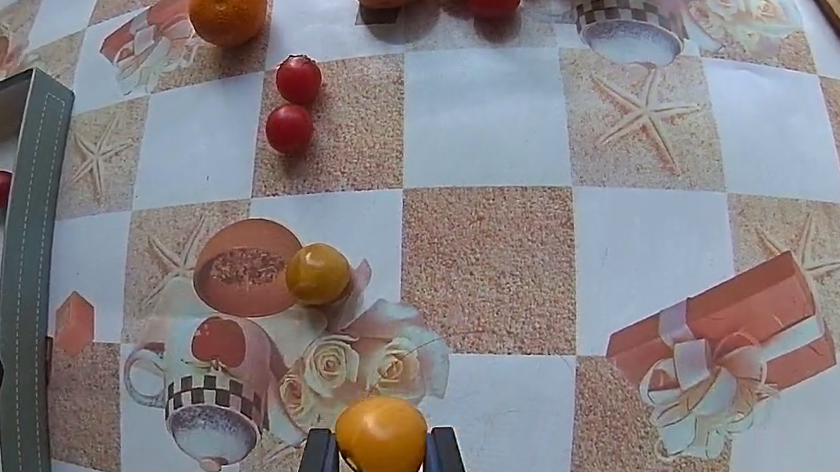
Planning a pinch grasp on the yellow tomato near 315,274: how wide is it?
0.023 m or so.
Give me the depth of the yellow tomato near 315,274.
It's 0.194 m away.
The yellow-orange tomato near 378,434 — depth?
Around 0.116 m.
